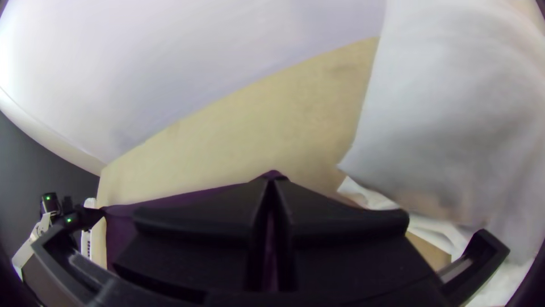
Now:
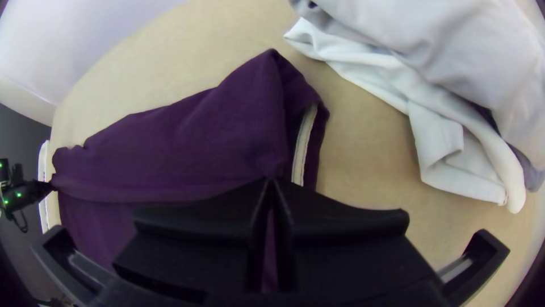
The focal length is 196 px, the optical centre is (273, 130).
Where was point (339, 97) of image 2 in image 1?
hidden
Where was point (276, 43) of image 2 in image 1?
[321, 182]
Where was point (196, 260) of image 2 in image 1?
on the gripper
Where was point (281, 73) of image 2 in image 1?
hidden
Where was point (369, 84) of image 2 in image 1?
[413, 233]
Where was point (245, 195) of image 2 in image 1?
on the gripper
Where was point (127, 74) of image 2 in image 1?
[169, 179]
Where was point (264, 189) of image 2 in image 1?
on the gripper
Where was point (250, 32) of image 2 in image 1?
[292, 164]
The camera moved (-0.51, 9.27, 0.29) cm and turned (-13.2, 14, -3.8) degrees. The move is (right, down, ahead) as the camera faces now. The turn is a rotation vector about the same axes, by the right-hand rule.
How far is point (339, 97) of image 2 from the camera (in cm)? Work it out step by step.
In image 1: hidden, so can't triangulate
Depth by eye ≈ 14.9 cm
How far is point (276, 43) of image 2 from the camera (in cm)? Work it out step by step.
In image 1: (321, 182)
Lens distortion: too large to triangulate
Depth by eye ≈ 17.7 cm
